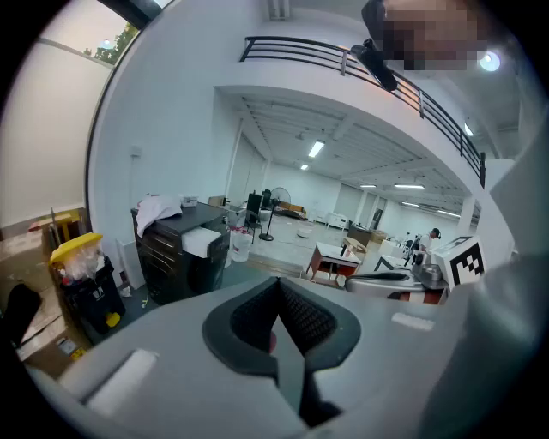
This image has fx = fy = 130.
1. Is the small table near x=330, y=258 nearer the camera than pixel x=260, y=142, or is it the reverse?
The small table near x=330, y=258.
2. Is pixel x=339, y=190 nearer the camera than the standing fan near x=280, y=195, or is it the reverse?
The standing fan near x=280, y=195.
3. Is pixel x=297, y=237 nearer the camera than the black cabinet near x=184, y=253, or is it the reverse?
The black cabinet near x=184, y=253.
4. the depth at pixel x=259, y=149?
Approx. 433 centimeters.
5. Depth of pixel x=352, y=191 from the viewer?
Approx. 489 centimeters.
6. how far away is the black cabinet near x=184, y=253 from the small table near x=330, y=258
Approx. 159 centimeters.
